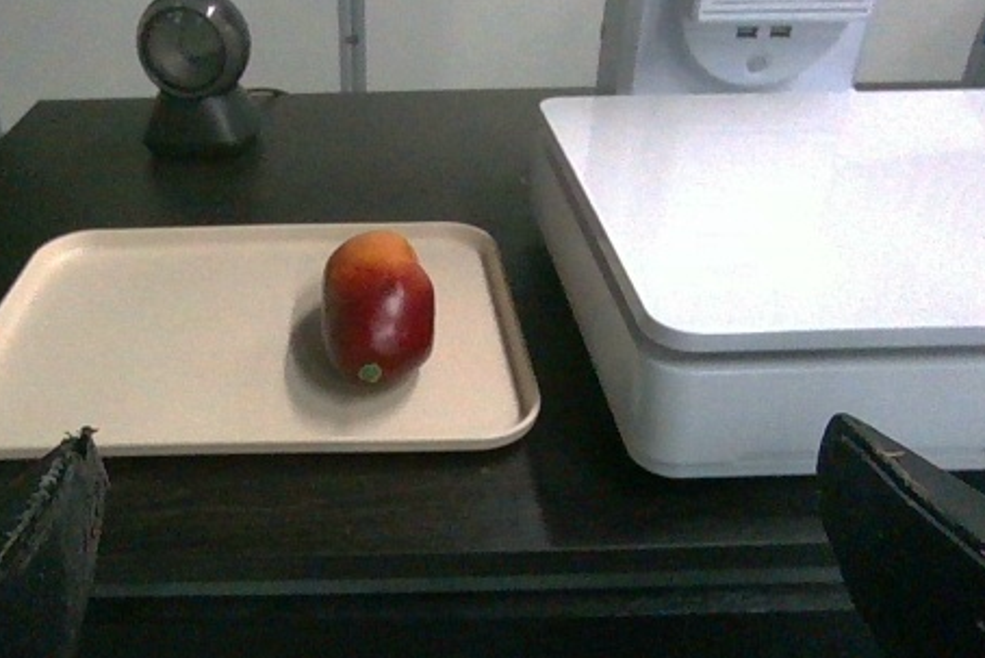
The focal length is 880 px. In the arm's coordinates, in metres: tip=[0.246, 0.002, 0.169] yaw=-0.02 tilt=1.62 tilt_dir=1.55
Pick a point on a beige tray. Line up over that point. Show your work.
Beige tray: at (161, 337)
Where the gripper would land: below the picture
Gap right in the picture ≈ -0.129 m
Gap up in the picture ≈ 0.346 m
Picture right, in the arm's axes = (cos(yaw), sin(yaw)) = (cos(-0.02), sin(-0.02)) = (1.000, -0.020)
Picture up, in the arm's axes = (-sin(yaw), cos(yaw)) = (0.020, 1.000)
Move = gap right · picture right + gap up · picture up = -0.129 · (1.000, -0.020) + 0.346 · (0.020, 1.000) = (-0.122, 0.349) m
Goal = tip + move = (0.246, 0.002) + (-0.122, 0.349) = (0.124, 0.351) m
Distance to move = √((-0.122)² + 0.349²) = 0.370 m
Lined up to begin with (within 0.02 m)? 0.370 ≥ 0.02, so no
